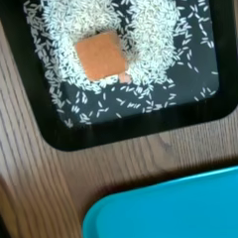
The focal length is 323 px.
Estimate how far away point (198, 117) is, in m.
0.325
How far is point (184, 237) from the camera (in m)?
0.391
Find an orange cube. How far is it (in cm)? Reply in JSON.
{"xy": [102, 54], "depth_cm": 28.1}
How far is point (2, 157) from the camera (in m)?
0.335
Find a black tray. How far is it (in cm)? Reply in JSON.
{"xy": [138, 132], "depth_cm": 32.3}
